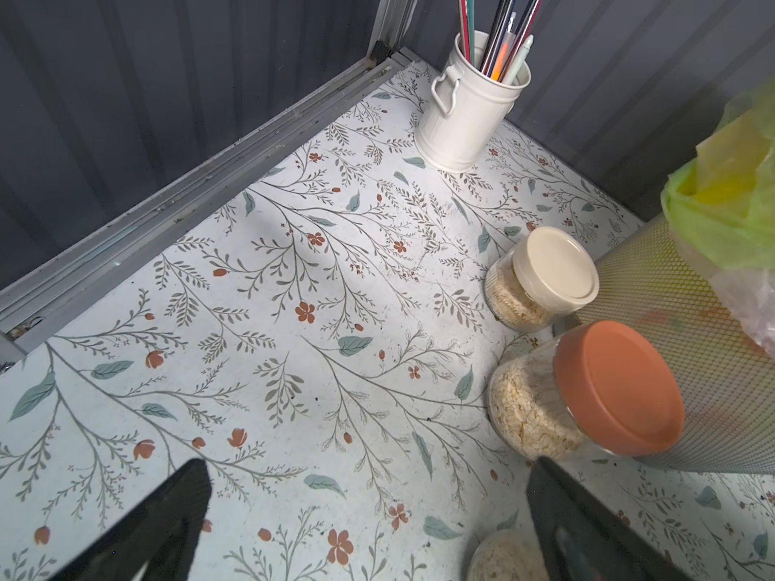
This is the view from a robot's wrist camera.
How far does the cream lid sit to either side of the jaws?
From here, 17.1 cm to the right.
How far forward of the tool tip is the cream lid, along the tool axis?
Approx. 21.4 cm.
